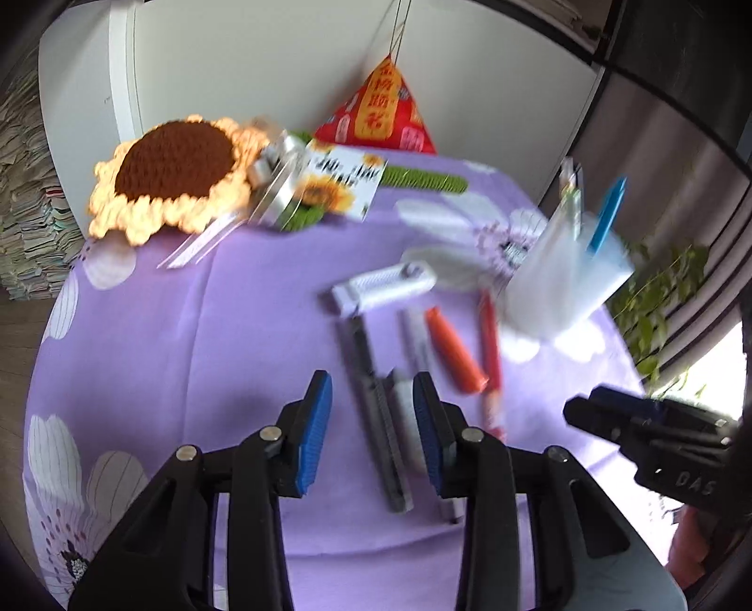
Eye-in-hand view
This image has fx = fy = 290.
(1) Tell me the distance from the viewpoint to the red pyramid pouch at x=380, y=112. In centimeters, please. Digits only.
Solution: 38
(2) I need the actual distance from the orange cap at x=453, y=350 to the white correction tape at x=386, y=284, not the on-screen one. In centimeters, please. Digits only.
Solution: 7
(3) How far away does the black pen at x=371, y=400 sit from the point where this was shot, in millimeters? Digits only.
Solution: 163
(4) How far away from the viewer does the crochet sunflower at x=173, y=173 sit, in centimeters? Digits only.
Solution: 18
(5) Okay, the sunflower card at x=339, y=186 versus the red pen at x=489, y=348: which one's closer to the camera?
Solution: red pen
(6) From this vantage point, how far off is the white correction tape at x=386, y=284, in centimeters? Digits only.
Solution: 20
